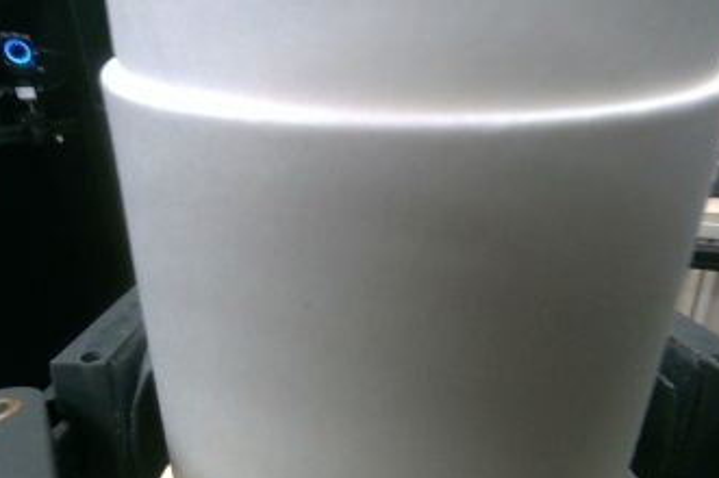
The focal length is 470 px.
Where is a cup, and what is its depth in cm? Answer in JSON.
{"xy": [418, 270], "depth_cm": 4.3}
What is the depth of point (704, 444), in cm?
6.8
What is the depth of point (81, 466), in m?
0.070
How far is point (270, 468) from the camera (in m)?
0.056
